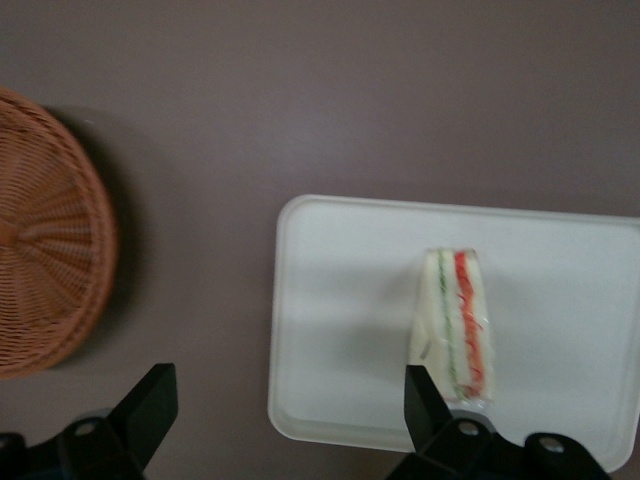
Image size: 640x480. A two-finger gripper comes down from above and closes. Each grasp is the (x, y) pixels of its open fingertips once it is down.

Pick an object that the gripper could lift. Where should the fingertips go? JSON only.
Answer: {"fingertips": [[422, 361], [494, 323]]}

